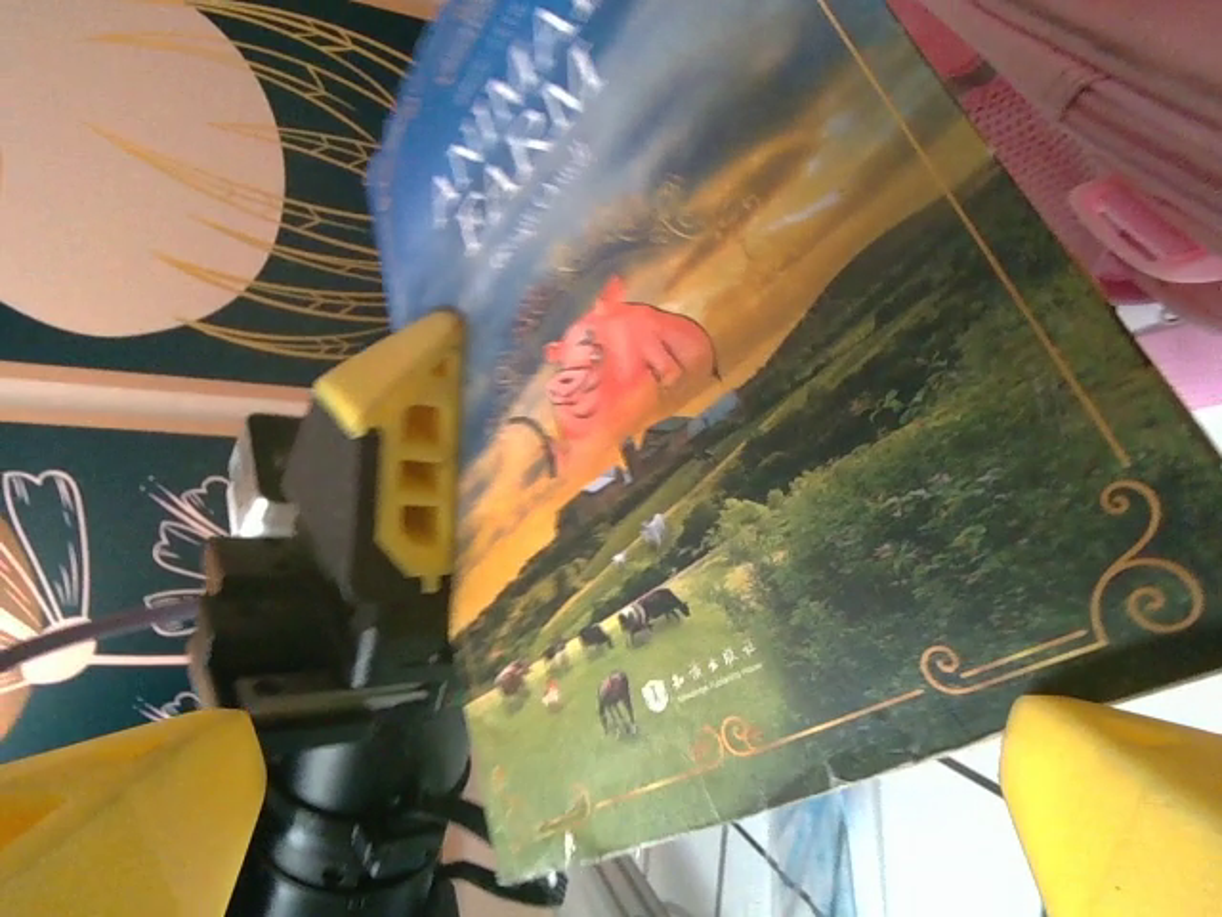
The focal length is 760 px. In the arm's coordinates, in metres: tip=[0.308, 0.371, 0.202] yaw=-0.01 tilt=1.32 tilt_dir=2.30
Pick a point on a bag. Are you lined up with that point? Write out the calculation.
Bag: pixel (1098, 86)
Going straight down, the gripper lands at: (855, 739)
Offset right in the image ≈ 0.011 m
Offset up in the image ≈ 0.131 m
Image right, in the arm's axes = (cos(yaw), sin(yaw)) = (cos(-0.01), sin(-0.01)) = (1.000, -0.010)
Image up, in the arm's axes = (-sin(yaw), cos(yaw)) = (0.010, 1.000)
Move = offset right · image right + offset up · image up = 0.011 · (1.000, -0.010) + 0.131 · (0.010, 1.000) = (0.012, 0.131) m
Goal = tip + move = (0.308, 0.371) + (0.012, 0.131) = (0.320, 0.502) m
Length of the move = √(0.012² + 0.131²) = 0.132 m
Lined up (within 0.02 m)? 0.132 ≥ 0.02, so no
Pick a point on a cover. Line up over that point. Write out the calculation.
Cover: pixel (802, 440)
Going straight down, the gripper lands at: (855, 739)
Offset right in the image ≈ 0.003 m
Offset up in the image ≈ 0.043 m
Image right, in the arm's axes = (cos(yaw), sin(yaw)) = (cos(-0.01), sin(-0.01)) = (1.000, -0.010)
Image up, in the arm's axes = (-sin(yaw), cos(yaw)) = (0.010, 1.000)
Move = offset right · image right + offset up · image up = 0.003 · (1.000, -0.010) + 0.043 · (0.010, 1.000) = (0.003, 0.043) m
Goal = tip + move = (0.308, 0.371) + (0.003, 0.043) = (0.311, 0.414) m
Length of the move = √(0.003² + 0.043²) = 0.043 m
Lined up before the move (within 0.02 m)? 0.043 ≥ 0.02, so no
